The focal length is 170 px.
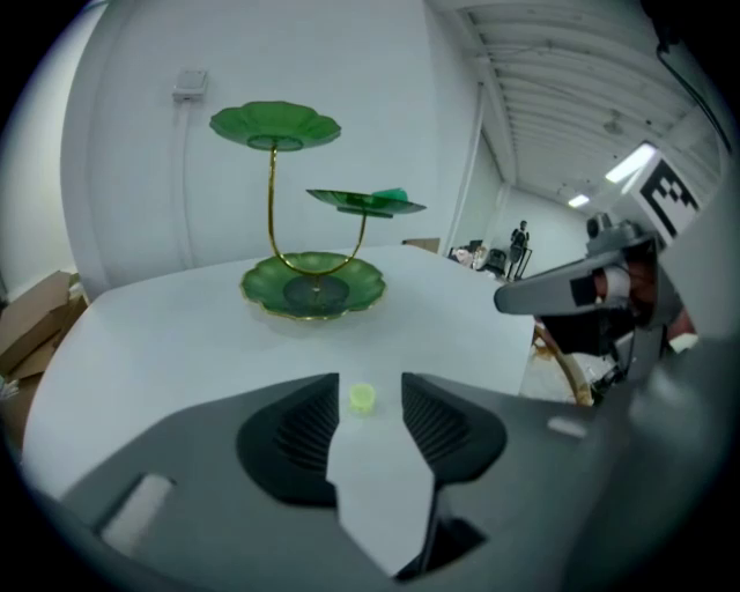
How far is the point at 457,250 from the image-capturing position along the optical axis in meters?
2.850

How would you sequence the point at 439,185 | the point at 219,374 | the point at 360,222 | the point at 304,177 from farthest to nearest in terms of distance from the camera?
the point at 439,185 → the point at 360,222 → the point at 304,177 → the point at 219,374

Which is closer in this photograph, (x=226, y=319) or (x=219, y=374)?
(x=219, y=374)

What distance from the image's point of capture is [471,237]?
3.057m

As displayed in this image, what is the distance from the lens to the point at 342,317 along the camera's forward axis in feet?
0.917

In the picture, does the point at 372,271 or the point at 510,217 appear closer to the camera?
the point at 372,271

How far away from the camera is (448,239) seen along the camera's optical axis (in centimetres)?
171.9

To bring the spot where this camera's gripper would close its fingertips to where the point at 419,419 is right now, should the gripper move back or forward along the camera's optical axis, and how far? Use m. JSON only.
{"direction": "back", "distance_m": 0.035}

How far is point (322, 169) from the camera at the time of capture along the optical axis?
54.0 cm

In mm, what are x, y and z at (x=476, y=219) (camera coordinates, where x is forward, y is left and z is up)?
(2863, -1996, 1318)

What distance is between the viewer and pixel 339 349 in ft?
0.726

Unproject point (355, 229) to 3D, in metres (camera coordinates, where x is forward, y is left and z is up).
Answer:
(0.779, 0.071, 0.275)

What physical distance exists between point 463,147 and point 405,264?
1531 mm

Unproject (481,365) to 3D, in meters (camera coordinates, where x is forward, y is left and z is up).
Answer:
(0.222, -0.164, -0.115)

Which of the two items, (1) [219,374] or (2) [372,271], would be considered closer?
(1) [219,374]

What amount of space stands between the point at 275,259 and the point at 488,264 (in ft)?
19.697

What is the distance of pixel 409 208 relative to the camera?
0.235 metres

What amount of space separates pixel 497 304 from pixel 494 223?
18.451 ft

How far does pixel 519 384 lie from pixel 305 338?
0.320 m

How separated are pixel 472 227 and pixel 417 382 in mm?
3529

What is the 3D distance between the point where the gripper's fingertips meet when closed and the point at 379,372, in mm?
101

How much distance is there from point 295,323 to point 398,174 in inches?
35.52

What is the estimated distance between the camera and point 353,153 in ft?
1.933

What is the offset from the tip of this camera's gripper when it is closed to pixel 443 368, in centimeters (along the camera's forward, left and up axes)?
(10.4, -9.0, -5.4)

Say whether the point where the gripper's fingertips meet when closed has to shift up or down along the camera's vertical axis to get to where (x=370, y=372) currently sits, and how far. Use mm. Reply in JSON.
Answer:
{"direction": "down", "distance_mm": 48}

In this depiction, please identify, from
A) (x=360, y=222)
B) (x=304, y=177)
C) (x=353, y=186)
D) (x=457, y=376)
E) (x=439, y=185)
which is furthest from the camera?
(x=439, y=185)

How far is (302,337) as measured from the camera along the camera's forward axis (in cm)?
22.9
